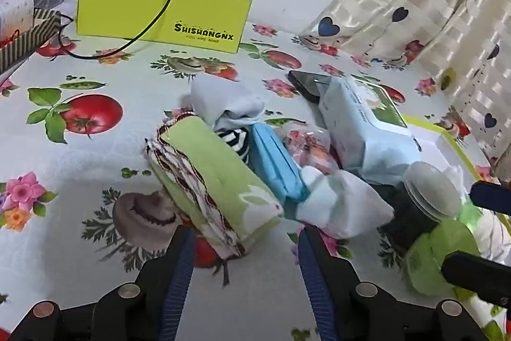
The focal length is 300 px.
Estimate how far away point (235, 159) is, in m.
0.21
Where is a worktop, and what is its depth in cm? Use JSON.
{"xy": [63, 182], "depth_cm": 19.4}
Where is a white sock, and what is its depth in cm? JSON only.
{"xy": [347, 206], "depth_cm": 19.6}
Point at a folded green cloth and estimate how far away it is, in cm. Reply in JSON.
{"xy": [217, 182], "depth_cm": 19.1}
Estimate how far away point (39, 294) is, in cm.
13.2
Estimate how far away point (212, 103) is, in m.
0.23
